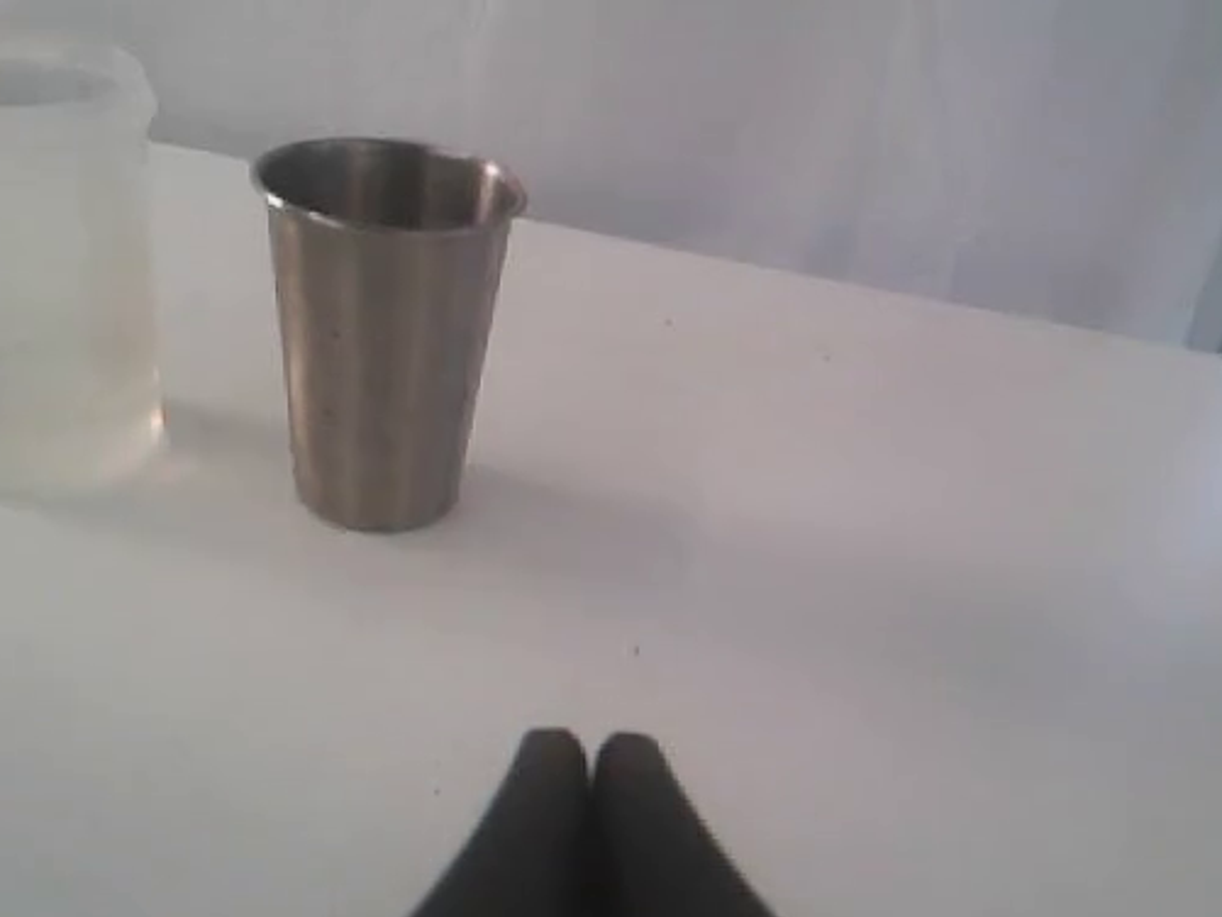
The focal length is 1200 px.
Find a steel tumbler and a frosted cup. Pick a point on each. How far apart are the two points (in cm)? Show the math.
Steel tumbler: pixel (386, 332), depth ≈ 38.7 cm
Frosted cup: pixel (8, 254), depth ≈ 39.1 cm
Difference across the image ≈ 12.5 cm
Depth difference = 39.1 − 38.7 = 0.4 cm
Distance = √(difference across the image² + depth difference²) = √(12.5² + 0.4²) = 12.5 cm
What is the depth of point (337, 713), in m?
0.368
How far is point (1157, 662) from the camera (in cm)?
44.4
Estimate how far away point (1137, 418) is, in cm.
63.1
